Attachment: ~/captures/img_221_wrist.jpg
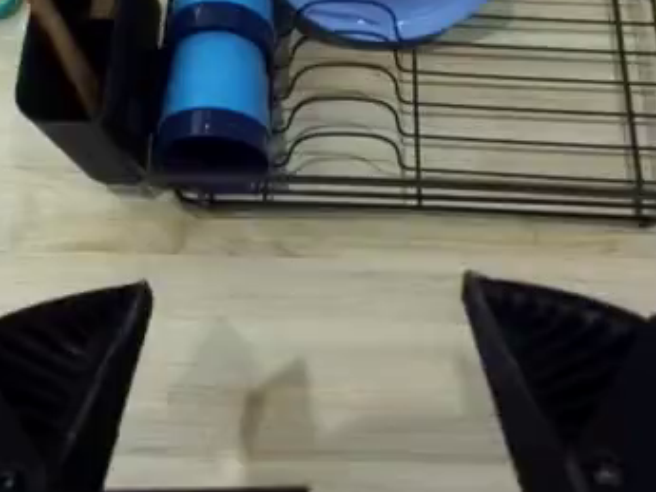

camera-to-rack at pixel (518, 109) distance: 21.4 inches.
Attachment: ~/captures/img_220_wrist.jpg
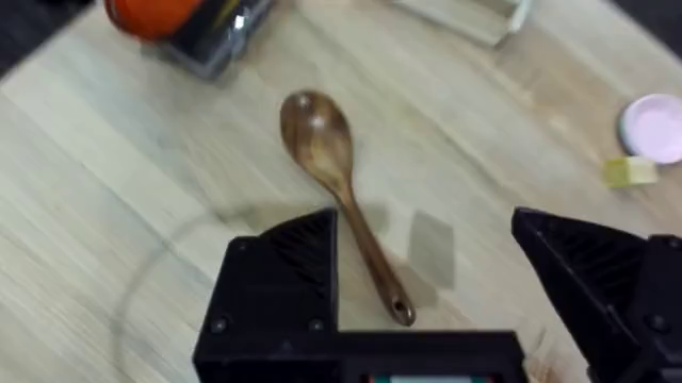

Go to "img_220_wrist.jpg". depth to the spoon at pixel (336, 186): 15.1 inches.
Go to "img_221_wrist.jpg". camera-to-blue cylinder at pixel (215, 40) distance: 17.6 inches.
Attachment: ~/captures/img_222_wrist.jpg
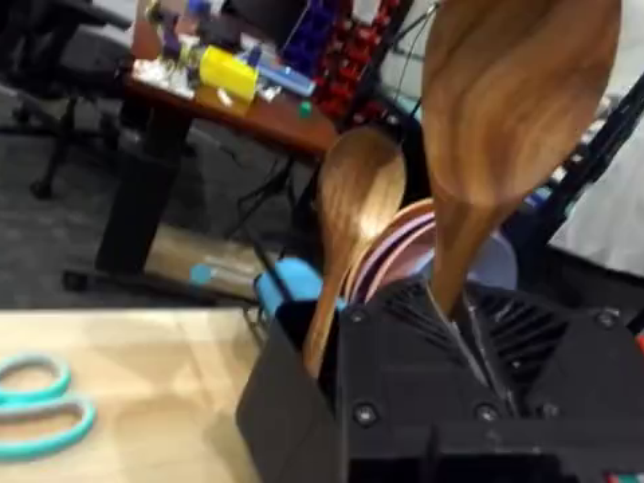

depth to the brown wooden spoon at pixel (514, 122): 6.4 inches.
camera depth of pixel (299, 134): 61.6 inches.
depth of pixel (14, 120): 93.2 inches.
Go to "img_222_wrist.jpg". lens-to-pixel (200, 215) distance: 97.5 inches.
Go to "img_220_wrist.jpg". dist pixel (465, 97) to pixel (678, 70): 10.9 inches.
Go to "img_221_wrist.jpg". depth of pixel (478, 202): 20.3 inches.
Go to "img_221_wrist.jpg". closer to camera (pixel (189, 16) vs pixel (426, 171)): Pixel (189, 16).
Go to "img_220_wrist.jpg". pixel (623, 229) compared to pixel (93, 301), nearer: Pixel (93, 301).
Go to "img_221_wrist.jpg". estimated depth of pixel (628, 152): 21.1 inches.
